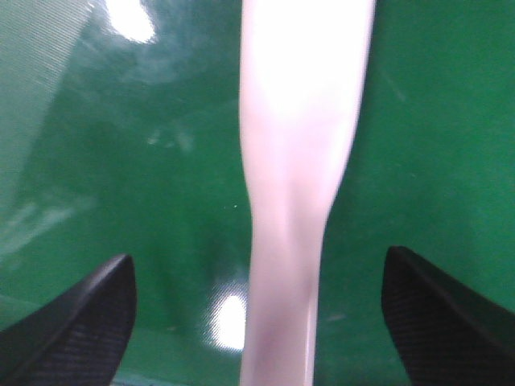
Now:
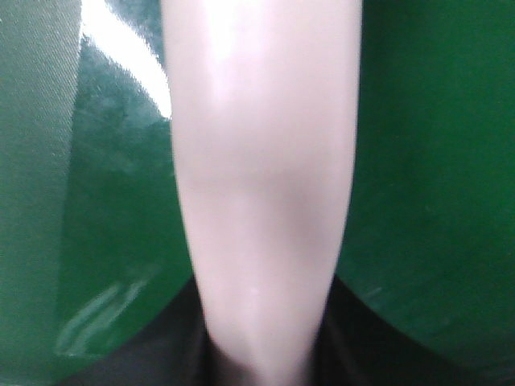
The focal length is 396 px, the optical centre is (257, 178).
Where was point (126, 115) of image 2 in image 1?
[137, 64]
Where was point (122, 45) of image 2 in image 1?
out of view
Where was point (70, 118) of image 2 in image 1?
[69, 48]
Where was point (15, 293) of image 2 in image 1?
out of view
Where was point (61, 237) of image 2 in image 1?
[21, 176]
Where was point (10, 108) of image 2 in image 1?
[0, 11]
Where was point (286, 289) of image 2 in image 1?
moved
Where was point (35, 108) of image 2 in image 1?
[30, 21]
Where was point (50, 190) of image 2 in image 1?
[21, 121]
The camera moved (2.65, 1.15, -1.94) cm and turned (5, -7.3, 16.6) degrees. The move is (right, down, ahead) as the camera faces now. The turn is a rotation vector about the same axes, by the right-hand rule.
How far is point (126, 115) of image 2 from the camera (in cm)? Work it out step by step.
Same point in image 1: (137, 64)
Lens distortion: small
With the camera's turn undone = (137, 64) rotated by (-5, 7.3, -16.6) degrees = (170, 133)
Disparity in x = 170 − 126 = 44 px
Pixels from centre = 170 − 257 = -87 px
Depth = (focal length × move right − pixels from centre × move ahead) / disparity = (396 × 2.65 − (-87) × (-1.94)) / 44 = (1049.4 − 168.78) / 44 = 880.62 / 44 = 20.0 cm
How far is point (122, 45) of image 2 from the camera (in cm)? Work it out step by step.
Same point in image 1: out of view, so can't triangulate
Estimated depth ≈ 19.6 cm
